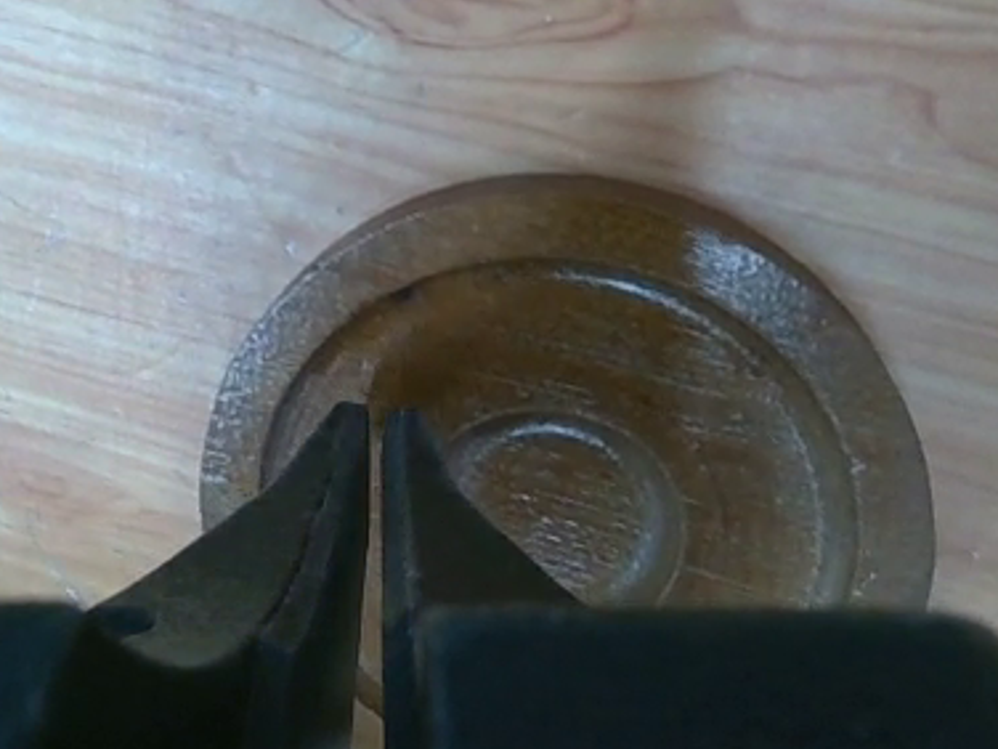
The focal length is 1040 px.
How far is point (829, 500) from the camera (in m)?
0.151
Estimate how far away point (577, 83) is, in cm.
14.3
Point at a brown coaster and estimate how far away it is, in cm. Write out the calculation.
Pixel: (648, 391)
Opposite edges: (257, 321), (923, 456)
Size in the image = sqrt((923 - 257)^2 + (456 - 321)^2) = 680 px
Real size ≈ 10.0 cm
Depth = focal length * real size / size in the image = 1040 * 10.0 / 680 = 15.3 cm
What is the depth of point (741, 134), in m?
0.141
